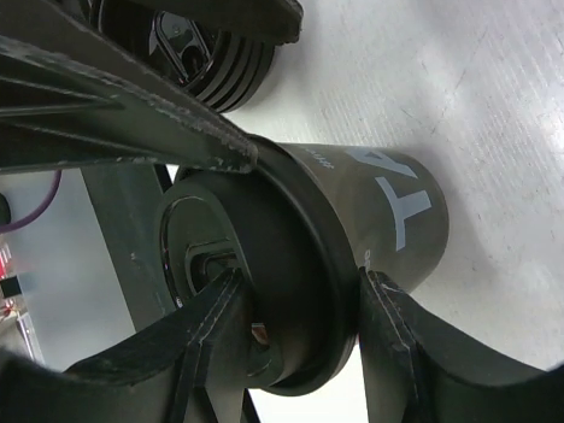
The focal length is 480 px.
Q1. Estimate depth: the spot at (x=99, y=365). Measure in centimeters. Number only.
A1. 7.6

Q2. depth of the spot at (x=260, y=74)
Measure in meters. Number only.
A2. 0.251

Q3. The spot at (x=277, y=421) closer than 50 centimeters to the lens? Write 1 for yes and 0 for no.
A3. 1

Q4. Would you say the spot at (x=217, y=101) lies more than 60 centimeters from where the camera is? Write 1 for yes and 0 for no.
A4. 0

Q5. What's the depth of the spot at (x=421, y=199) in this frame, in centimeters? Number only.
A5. 18.4

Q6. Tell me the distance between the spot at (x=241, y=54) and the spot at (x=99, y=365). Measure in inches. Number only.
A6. 7.3

